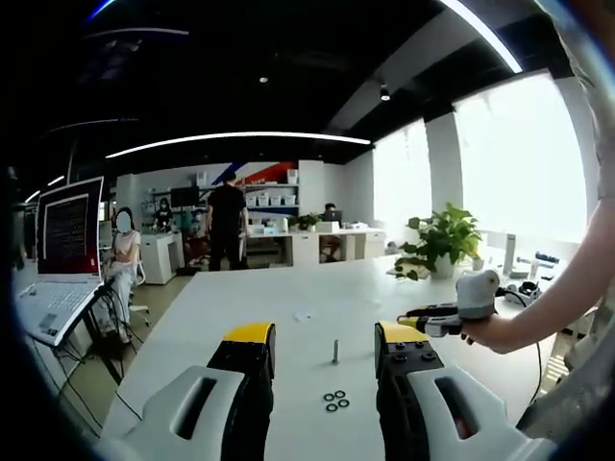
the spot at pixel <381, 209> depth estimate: 3.980m
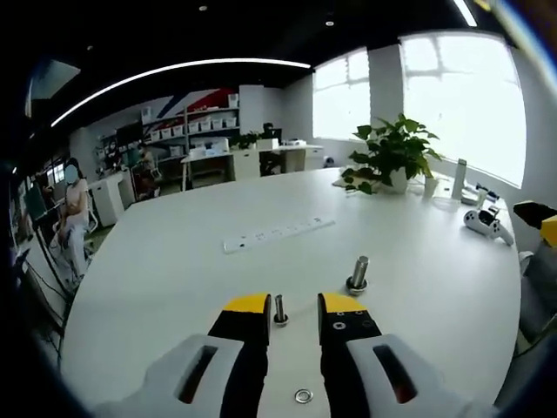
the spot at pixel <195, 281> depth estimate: 0.280m
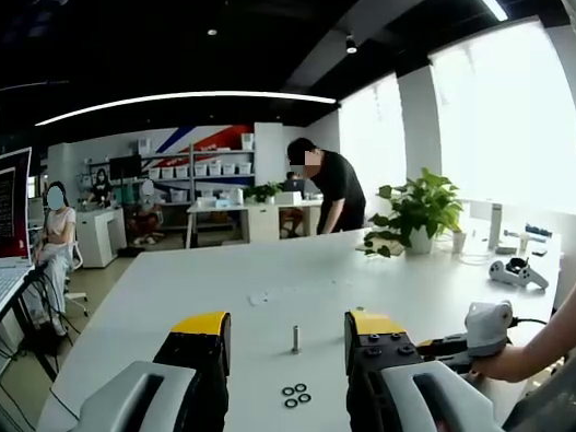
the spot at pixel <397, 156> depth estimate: 2.848m
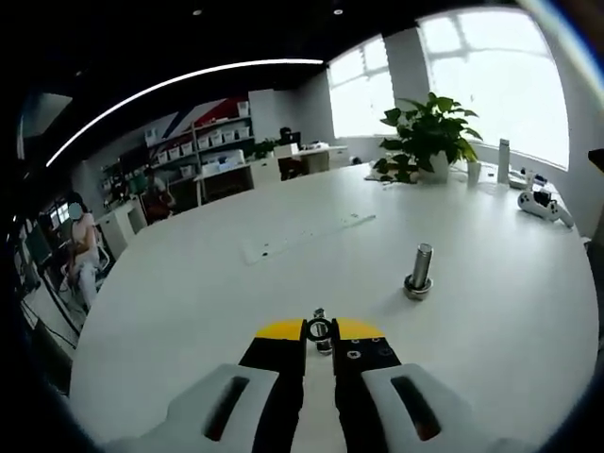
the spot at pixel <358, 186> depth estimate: 0.671m
